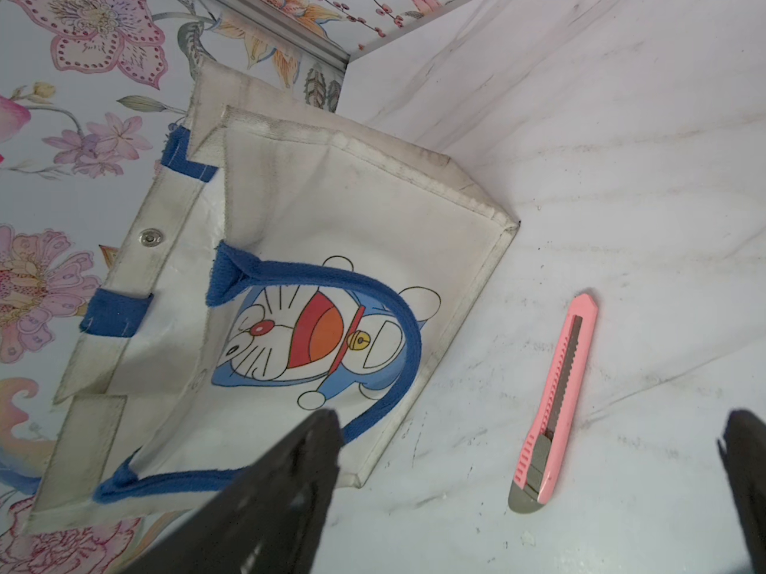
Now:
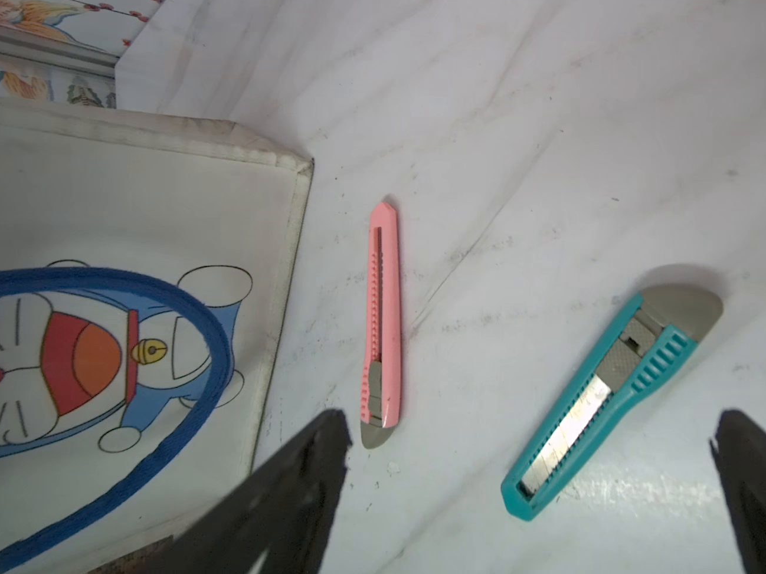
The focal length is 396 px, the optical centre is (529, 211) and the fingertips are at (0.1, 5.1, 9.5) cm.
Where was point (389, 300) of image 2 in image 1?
[573, 387]
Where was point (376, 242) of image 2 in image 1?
[573, 328]
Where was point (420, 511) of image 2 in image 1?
out of view
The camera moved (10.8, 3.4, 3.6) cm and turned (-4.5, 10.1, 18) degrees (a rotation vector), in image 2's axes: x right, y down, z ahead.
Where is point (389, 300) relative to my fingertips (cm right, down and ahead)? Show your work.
Match in image 1: (573, 387)
Lens distortion: small
With the camera's turn undone = (573, 387) rotated by (4.5, -10.1, -18) degrees = (549, 339)
Shift in x = 549 - 389 = 160 px
Pixels from centre = 549 - 529 = 20 px
Depth = (focal length · move right - pixels from centre · move ahead) / shift = (396 · 10.8 - 20 · 3.6) / 160 = (4276.8 - 72) / 160 = 4204.8 / 160 = 26.3 cm
Right of the camera ≈ -9.3 cm
Down from the camera ≈ 5.6 cm
Offset = (right, down, depth) - fingertips = (-9.3, 5.6, 26.3) - (0.1, 5.1, 9.5) = (-9.4, 0.5, 16.8) cm
Between the fingers? no
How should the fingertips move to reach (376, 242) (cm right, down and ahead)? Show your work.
Match in image 1: (573, 328)
Lens distortion: small
With the camera's turn undone = (573, 328) rotated by (4.5, -10.1, -18) degrees = (532, 286)
Shift in x = 532 - 376 = 156 px
Pixels from centre = 532 - 529 = 3 px
Depth = (focal length · move right - pixels from centre · move ahead) / shift = (396 · 10.8 - 3 · 3.6) / 156 = (4276.8 - 10.8) / 156 = 4266 / 156 = 27.3 cm
Right of the camera = (x - centre x) · depth / focal length = (376 - 529) · 27.3 / 396 = -10.5 cm
Down from the camera = (y - centre y) · depth / focal length = (242 - 211) · 27.3 / 396 = 2.1 cm
Offset = (right, down, depth) - fingertips = (-10.5, 2.1, 27.3) - (0.1, 5.1, 9.5) = (-10.6, -3.0, 17.8) cm
Between the fingers? no
